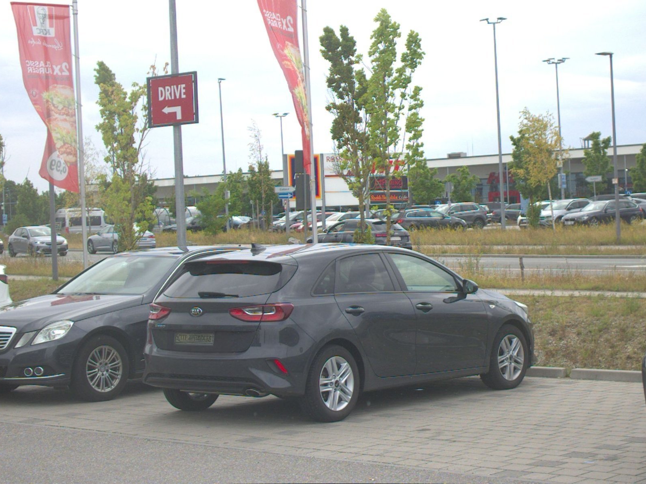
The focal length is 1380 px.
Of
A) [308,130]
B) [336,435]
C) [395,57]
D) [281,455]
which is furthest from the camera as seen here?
[308,130]

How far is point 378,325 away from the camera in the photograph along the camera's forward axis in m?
11.6

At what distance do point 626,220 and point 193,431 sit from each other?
5196 cm

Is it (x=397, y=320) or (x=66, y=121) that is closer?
(x=397, y=320)

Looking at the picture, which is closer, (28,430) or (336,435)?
(336,435)

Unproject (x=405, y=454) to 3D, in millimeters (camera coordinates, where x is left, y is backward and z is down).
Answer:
(-579, -9643, 1476)

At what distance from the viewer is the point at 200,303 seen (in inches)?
449

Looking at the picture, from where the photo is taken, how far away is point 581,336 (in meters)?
21.7

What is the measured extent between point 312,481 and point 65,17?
22011mm

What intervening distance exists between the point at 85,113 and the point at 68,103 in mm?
587

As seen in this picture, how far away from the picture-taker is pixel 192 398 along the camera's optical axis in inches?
471

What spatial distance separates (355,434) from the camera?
10.7m

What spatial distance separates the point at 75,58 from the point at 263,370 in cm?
1950

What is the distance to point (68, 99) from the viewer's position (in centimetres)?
2893

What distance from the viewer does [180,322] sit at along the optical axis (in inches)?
447

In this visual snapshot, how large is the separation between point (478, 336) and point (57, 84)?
1805 cm

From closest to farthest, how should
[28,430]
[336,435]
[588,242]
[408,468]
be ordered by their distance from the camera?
[408,468]
[336,435]
[28,430]
[588,242]

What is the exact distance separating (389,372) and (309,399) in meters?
0.89

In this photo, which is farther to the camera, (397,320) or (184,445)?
(397,320)

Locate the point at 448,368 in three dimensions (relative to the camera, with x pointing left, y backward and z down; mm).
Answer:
(-1125, -12412, 1134)

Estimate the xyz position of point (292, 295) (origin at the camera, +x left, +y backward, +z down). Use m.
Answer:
(0.24, -11.10, 0.43)

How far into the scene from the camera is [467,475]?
29.3 ft

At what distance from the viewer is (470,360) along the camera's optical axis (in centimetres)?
1267
